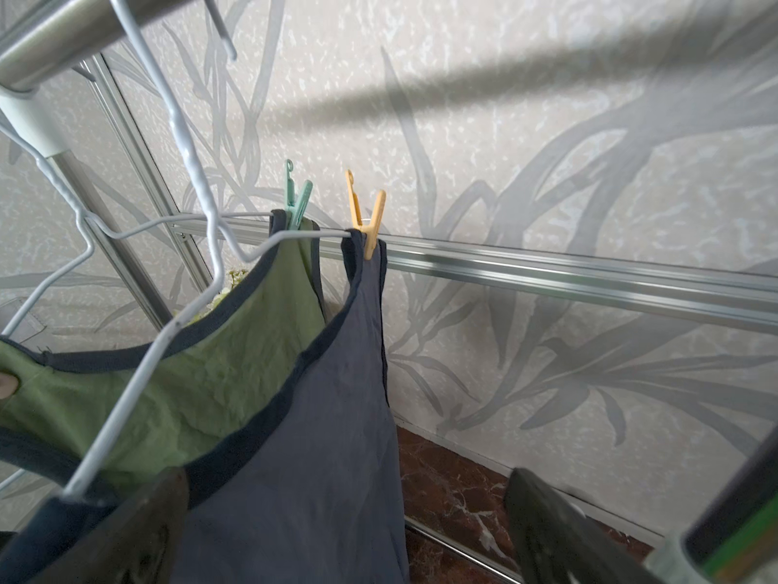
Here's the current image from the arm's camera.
What is the depth value of the teal clothespin at [293, 205] (cm)? No need to be exact. Say it as you would aloud.
Answer:
Thirty-eight centimetres
To center the teal clothespin at [293, 205] on the gripper's axis, what sideways and vertical motion is required (cm)? No need to be exact. Say it as you would aloud.
Answer:
Six centimetres left and zero centimetres up
